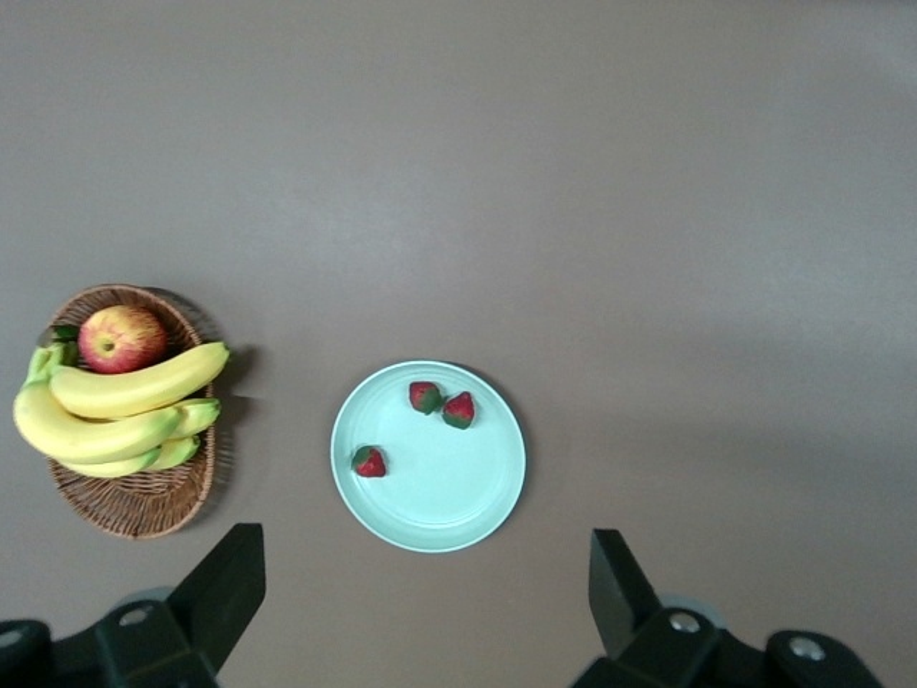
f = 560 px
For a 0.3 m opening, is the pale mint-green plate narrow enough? yep
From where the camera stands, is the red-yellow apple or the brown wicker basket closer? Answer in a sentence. Of the red-yellow apple and the brown wicker basket, the shallower in depth is the red-yellow apple.
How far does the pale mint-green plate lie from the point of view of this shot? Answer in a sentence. The distance from the camera to the pale mint-green plate is 0.581 m.
